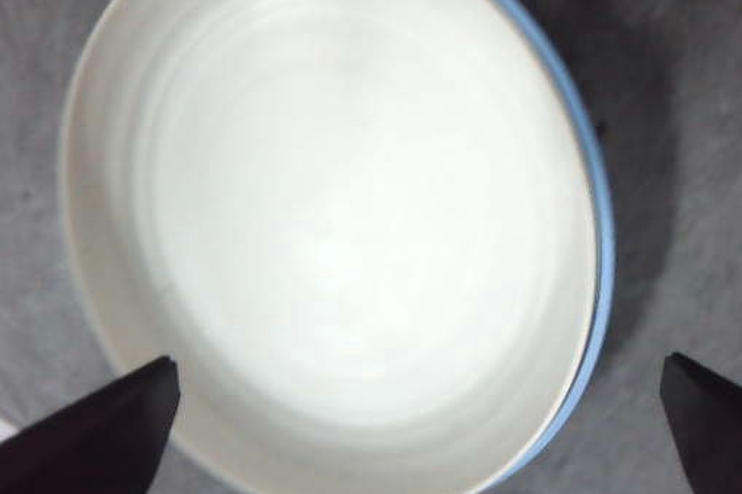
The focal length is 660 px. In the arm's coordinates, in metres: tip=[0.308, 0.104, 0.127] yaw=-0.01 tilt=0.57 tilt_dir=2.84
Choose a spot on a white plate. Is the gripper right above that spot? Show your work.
White plate: pixel (328, 206)
Going straight down, the gripper lands at: (571, 268)
Offset right in the image ≈ -0.099 m
Offset up in the image ≈ 0.005 m
Image right, in the arm's axes = (cos(yaw), sin(yaw)) = (cos(-0.01), sin(-0.01)) = (1.000, -0.010)
Image up, in the arm's axes = (-sin(yaw), cos(yaw)) = (0.010, 1.000)
Move = offset right × image right + offset up × image up = -0.099 × (1.000, -0.010) + 0.005 × (0.010, 1.000) = (-0.099, 0.006) m
Target = tip + move = (0.308, 0.104) + (-0.099, 0.006) = (0.209, 0.110) m
Distance to move = √((-0.099)² + 0.006²) = 0.099 m
Lined up (within 0.02 m)? 0.099 ≥ 0.02, so no
